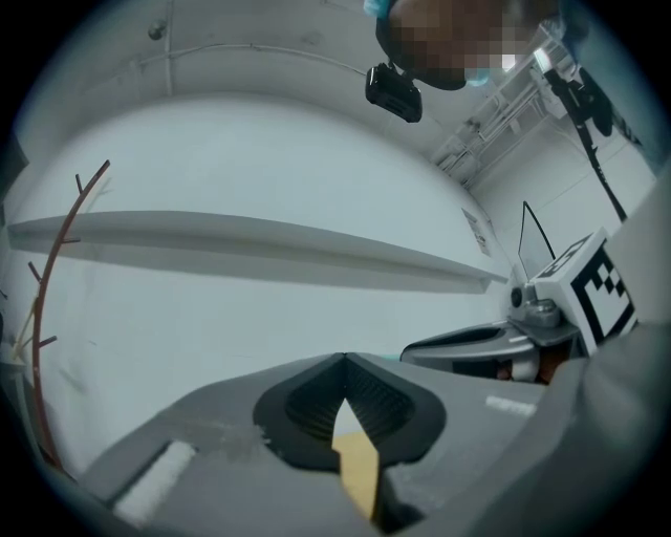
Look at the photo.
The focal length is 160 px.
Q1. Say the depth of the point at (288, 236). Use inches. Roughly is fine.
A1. 22 inches.

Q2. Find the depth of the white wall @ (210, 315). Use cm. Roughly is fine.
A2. 43 centimetres.

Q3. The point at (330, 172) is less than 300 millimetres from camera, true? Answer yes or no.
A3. No.

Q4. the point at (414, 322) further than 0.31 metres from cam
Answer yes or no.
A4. Yes.

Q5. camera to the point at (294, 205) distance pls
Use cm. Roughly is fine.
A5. 52 centimetres.

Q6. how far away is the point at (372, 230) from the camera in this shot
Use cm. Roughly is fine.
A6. 62 centimetres.

